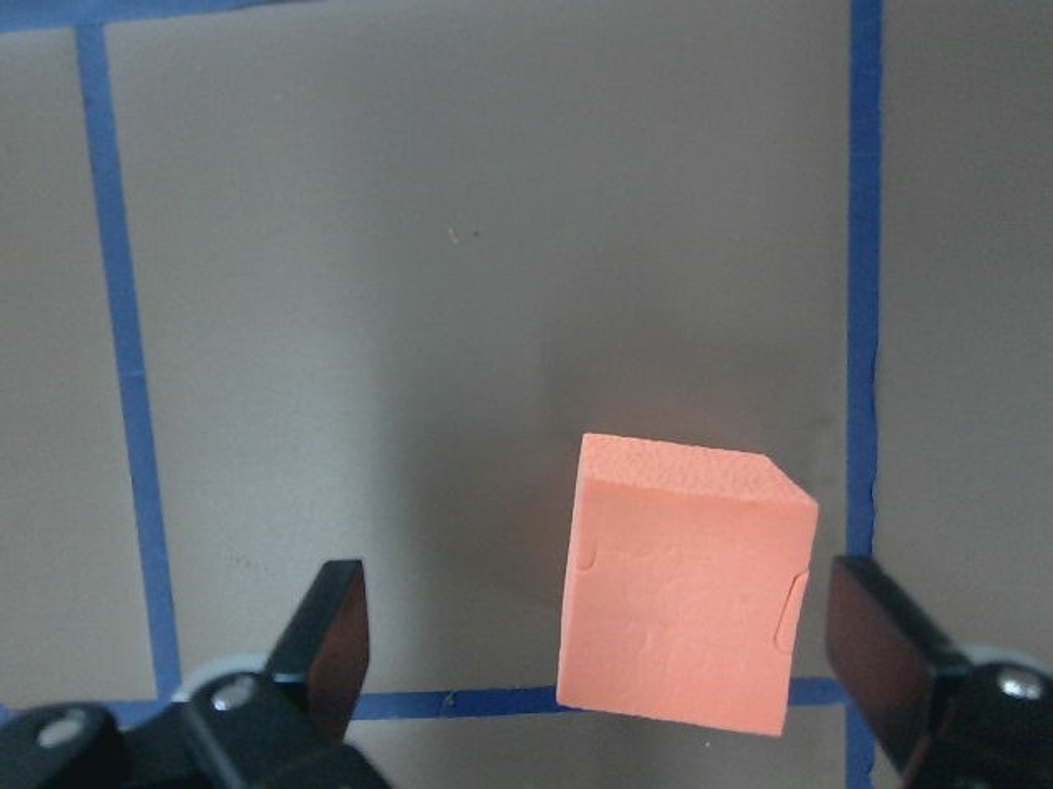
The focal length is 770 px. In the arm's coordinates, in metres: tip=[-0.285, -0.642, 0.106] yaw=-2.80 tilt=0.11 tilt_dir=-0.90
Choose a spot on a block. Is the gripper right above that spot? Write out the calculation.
Block: at (688, 554)
Where the gripper would land: (593, 526)
Offset right in the image: about 0.024 m
Offset up in the image: about -0.007 m
Image right, in the arm's axes = (cos(yaw), sin(yaw)) = (cos(-2.80), sin(-2.80)) = (-0.942, -0.335)
Image up, in the arm's axes = (-sin(yaw), cos(yaw)) = (0.335, -0.942)
Move = offset right * image right + offset up * image up = 0.024 * (-0.942, -0.335) + (-0.007) * (0.335, -0.942) = (-0.025, -0.001) m
Target = tip + move = (-0.285, -0.642) + (-0.025, -0.001) = (-0.310, -0.643) m
Distance to move = sqrt((-0.025)^2 + (-0.001)^2) = 0.025 m
Lined up (within 0.02 m)? 0.025 >= 0.02, so no
